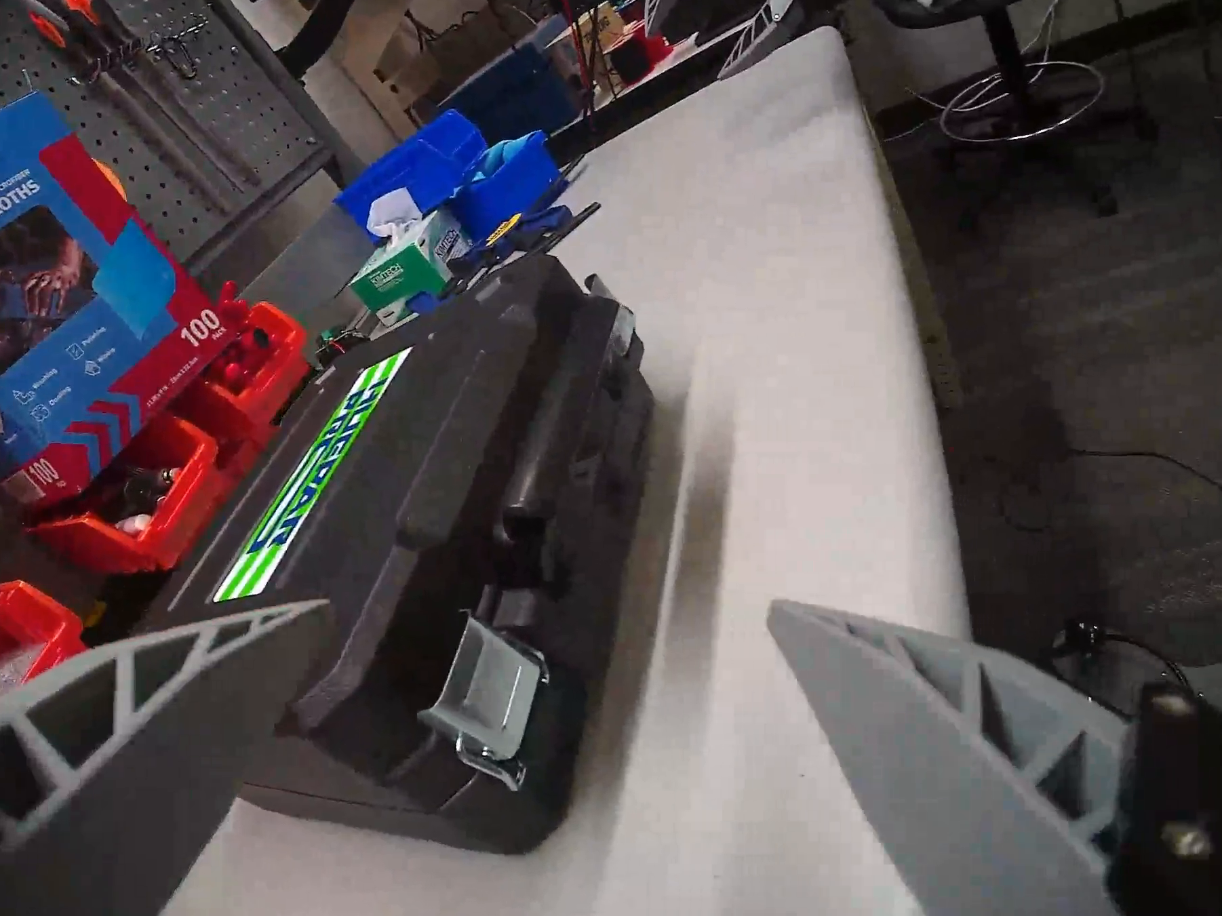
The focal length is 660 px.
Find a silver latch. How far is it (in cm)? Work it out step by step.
Location: (496, 675)
Opposite edges: (463, 761), (523, 644)
Apparent size = √((523 − 463)² + (761 − 644)²) = 131 px
Actual size ≈ 4.0 cm
Depth = focal length × actual size ÷ apparent size = 660 × 4.0 ÷ 131 = 20.2 cm
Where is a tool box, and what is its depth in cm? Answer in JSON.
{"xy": [447, 489], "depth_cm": 23.0}
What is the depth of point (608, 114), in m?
1.01
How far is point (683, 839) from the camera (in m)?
0.20
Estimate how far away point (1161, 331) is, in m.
1.09
